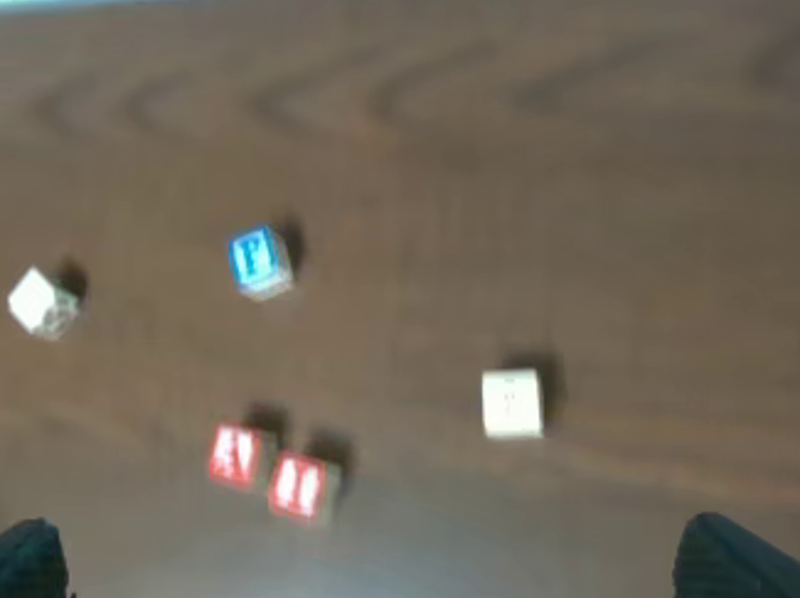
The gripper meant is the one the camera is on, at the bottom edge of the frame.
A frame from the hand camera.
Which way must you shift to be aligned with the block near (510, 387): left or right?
Right, judging by the image.
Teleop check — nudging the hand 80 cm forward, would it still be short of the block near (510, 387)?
No.
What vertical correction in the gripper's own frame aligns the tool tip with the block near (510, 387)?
The up/down move of the end effector in its own frame that lines it up with the block near (510, 387) is 16.7 cm down.
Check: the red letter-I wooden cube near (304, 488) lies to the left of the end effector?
Yes.
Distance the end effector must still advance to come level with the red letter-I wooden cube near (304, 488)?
Close to 30.5 cm.
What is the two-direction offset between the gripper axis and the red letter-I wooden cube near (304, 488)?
Move the gripper 3.5 cm to the left and 23.1 cm down.
